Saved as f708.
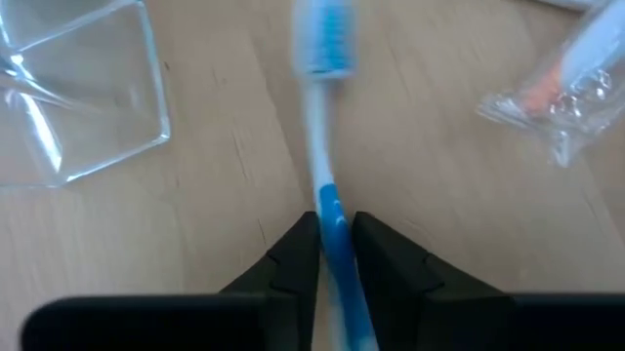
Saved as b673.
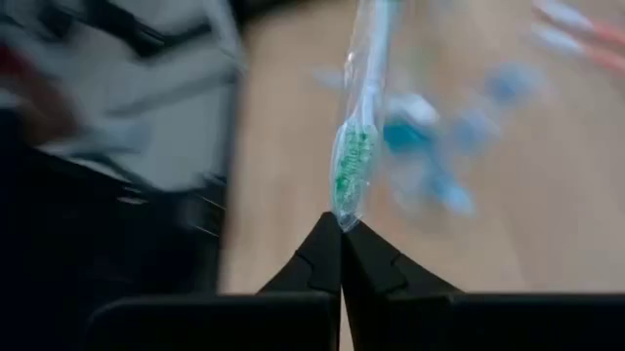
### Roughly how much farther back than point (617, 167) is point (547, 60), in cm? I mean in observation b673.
7.1cm

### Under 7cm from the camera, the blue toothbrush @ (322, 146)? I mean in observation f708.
no

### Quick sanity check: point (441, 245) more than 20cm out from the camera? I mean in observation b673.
yes

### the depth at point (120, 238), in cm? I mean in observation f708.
9.9cm

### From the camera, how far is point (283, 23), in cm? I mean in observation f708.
9.7cm

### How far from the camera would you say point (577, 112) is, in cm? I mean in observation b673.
33.0cm

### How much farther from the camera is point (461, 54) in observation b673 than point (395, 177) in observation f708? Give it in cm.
32.1cm

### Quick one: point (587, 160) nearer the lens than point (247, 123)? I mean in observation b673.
yes

